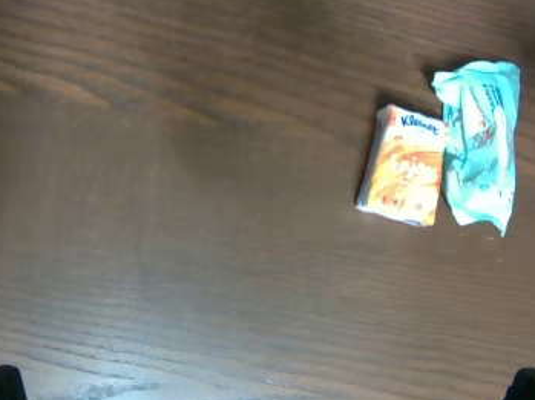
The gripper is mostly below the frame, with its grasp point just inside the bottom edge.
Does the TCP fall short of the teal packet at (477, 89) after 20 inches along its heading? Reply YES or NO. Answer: NO.
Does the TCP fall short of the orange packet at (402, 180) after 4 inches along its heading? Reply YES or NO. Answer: YES.
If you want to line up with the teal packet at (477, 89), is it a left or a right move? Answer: Right.
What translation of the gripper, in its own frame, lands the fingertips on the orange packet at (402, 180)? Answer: Right: 0.092 meters, down: 0.051 meters, forward: 0.241 meters.
